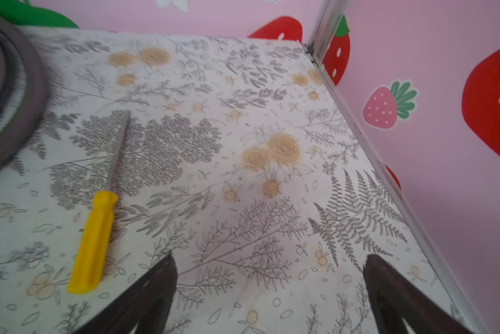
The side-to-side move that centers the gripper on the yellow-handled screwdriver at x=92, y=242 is 0.140 metres to the left.
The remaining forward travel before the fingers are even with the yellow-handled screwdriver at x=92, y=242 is 0.044 metres.
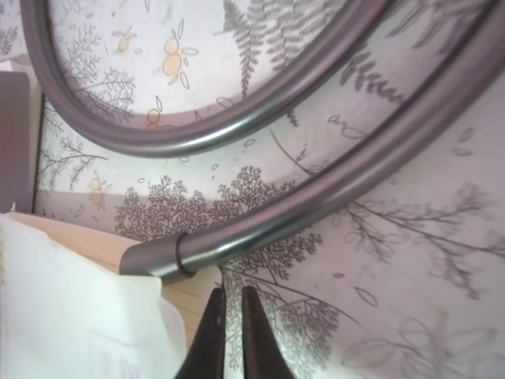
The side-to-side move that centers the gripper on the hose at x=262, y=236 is 0.011 metres to the right.
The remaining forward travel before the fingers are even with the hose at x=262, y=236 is 0.006 metres.
